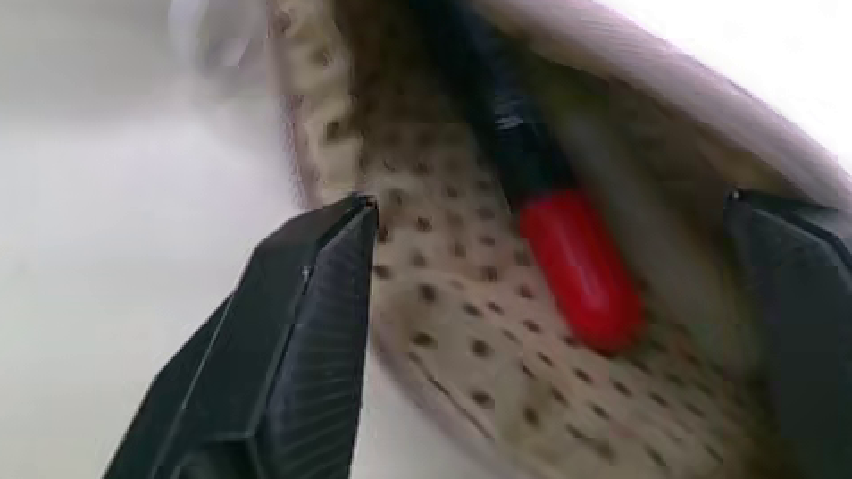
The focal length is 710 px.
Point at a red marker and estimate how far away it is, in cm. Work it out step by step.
Pixel: (576, 270)
Opposite edges: (496, 176), (558, 144)
Size in pixels = √((558 − 496)² + (176 − 144)²) = 70 px
True size ≈ 1.5 cm
Depth = focal length × true size / size in pixels = 710 × 1.5 / 70 = 15.2 cm
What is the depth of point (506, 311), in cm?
13.7
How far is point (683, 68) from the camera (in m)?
0.082
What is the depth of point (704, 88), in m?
0.083
